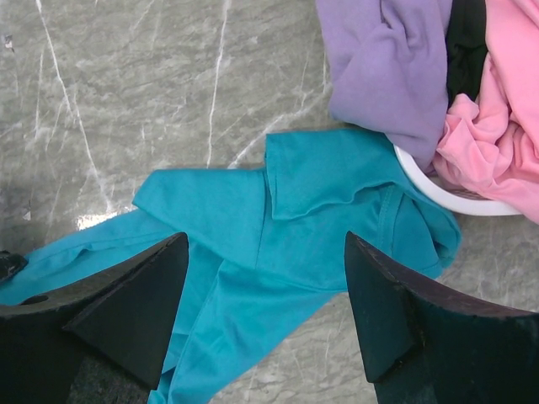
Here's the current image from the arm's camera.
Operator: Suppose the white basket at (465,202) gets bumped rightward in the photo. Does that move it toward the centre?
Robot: no
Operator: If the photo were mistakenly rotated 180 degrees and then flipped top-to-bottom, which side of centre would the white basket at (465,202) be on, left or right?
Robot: left
